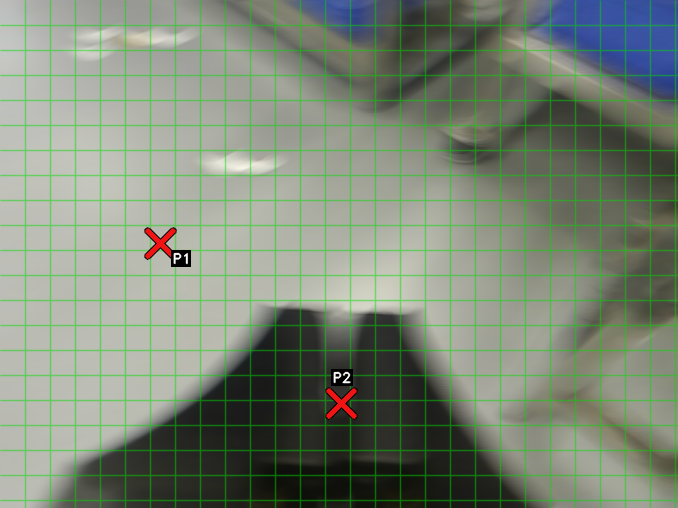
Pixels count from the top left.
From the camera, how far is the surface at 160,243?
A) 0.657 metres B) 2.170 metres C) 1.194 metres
C
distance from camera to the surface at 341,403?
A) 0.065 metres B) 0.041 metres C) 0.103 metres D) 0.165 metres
C
